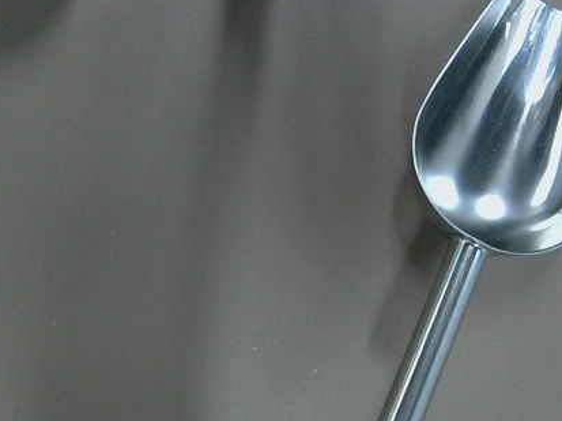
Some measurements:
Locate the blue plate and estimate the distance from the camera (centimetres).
I can't answer that: there isn't a blue plate in the photo.
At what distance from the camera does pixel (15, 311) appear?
32.8 cm
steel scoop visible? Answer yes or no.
yes
